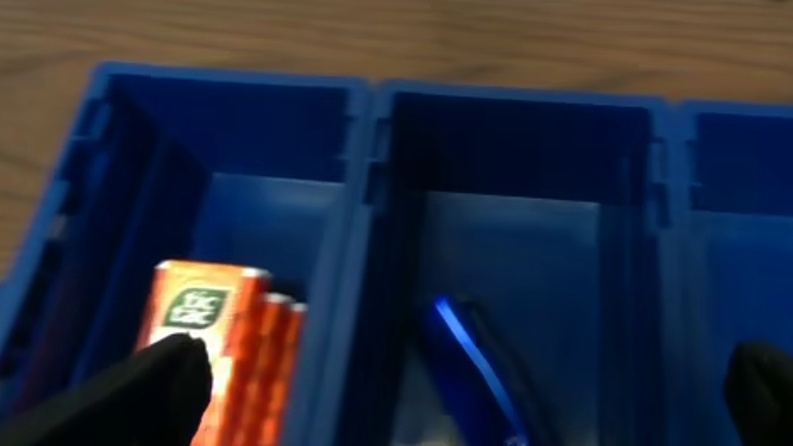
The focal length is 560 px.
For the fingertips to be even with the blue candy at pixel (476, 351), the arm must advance 6 cm.
